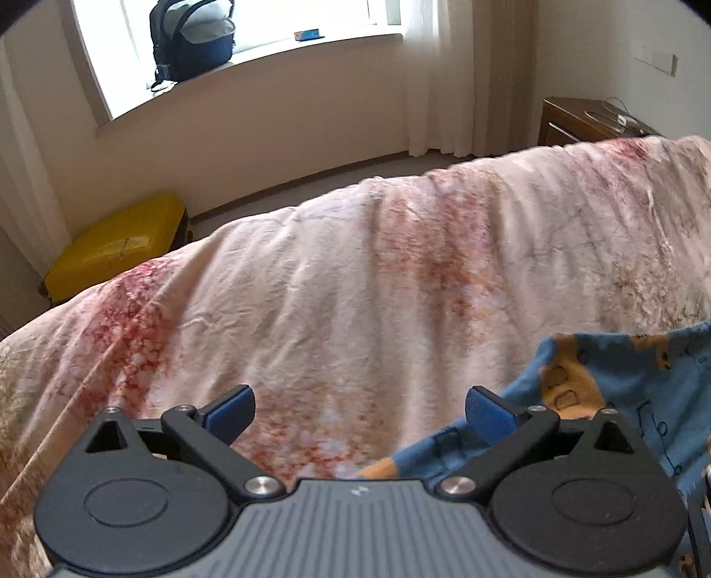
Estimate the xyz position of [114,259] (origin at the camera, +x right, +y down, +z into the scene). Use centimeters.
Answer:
(-90.7, -12.0, 101.0)

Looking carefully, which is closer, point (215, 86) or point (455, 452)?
point (455, 452)

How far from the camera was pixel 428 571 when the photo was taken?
3.5 cm

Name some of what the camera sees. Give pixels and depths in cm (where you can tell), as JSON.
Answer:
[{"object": "wooden nightstand", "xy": [587, 124], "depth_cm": 71.9}, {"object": "pink floral bedspread", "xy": [357, 275], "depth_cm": 23.9}, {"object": "yellow suitcase", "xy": [118, 243], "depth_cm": 107.9}, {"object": "dark backpack", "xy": [192, 36]}, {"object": "pants", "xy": [627, 392], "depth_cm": 16.5}]

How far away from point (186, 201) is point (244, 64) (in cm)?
69.7

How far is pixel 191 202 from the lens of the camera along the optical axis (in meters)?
1.432

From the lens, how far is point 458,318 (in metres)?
0.219

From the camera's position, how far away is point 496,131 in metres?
1.505

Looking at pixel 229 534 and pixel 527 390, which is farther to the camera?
pixel 527 390

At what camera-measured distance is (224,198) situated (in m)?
1.480

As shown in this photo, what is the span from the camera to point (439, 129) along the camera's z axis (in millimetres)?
1511

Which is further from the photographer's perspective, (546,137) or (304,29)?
(304,29)

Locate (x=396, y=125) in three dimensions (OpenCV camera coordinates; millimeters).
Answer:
(199, -808, 1494)

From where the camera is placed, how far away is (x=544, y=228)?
253 millimetres

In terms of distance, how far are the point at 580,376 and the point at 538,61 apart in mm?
1812

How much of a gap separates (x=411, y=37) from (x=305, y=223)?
4.713ft

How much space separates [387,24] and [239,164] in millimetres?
1051

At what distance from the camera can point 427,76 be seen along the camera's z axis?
1.304m
